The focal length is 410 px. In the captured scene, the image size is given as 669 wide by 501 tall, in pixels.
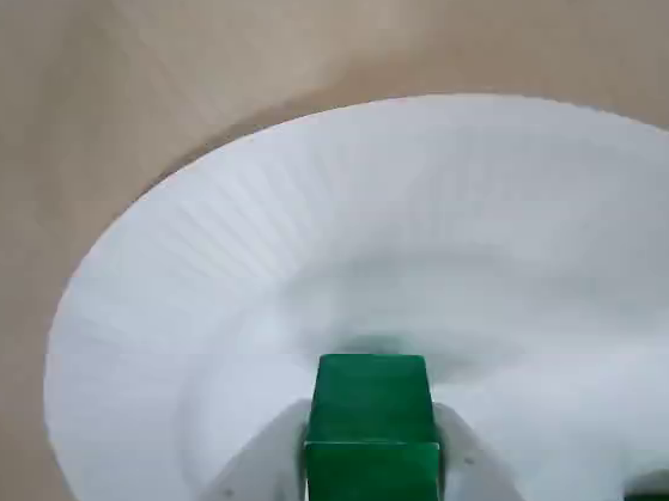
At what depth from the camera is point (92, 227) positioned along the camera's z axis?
0.296 ft

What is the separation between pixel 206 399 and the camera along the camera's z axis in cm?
10.4

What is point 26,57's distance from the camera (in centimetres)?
7.7

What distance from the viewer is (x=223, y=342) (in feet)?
0.317

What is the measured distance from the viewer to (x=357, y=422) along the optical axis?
0.263ft

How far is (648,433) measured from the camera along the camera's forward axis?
98mm

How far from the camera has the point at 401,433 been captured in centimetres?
7.8

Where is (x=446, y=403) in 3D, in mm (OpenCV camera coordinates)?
(27, 37, 100)

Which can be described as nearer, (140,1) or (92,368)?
(140,1)

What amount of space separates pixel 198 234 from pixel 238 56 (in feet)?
0.113

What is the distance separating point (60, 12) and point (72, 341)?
0.070 meters

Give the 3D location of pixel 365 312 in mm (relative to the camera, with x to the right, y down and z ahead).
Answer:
(7, 14, 91)

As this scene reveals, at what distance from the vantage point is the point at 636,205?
0.245 ft

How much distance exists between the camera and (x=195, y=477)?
0.114 m

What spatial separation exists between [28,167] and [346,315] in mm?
75

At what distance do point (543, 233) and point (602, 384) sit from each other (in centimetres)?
4.1

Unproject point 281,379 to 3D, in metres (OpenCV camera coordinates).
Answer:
(-0.013, 0.032, 0.101)

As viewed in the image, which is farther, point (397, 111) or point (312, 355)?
point (312, 355)

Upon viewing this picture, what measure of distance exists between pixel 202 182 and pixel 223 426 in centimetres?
6.6

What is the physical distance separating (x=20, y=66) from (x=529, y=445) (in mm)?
138
